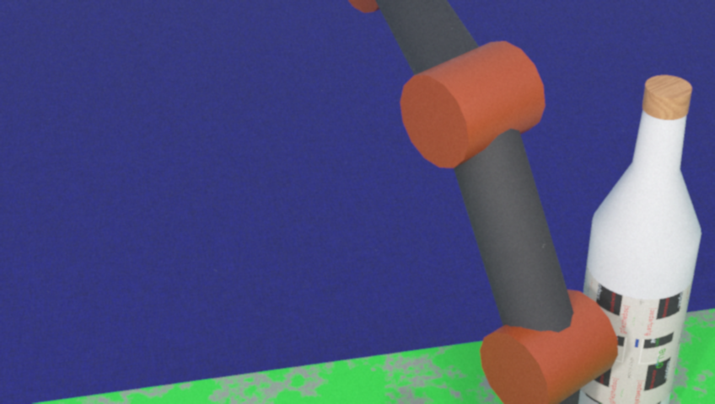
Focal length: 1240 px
* **the bottle at pixel (646, 255) observed depth:** 856 millimetres
* **est. distance the surface at (239, 51) to the bottle at pixel (646, 255):** 2157 millimetres
* **farther item, the surface at (342, 191) vs the surface at (496, 136):** the surface at (342, 191)
* **depth difference (the surface at (120, 29) farther than the surface at (687, 329)):** 1942 millimetres
* **camera depth of the surface at (514, 366):** 843 millimetres
* **Euclidean the surface at (514, 366)–the surface at (687, 329):** 293 millimetres
* **the surface at (239, 51) depth (from camera):** 2923 millimetres
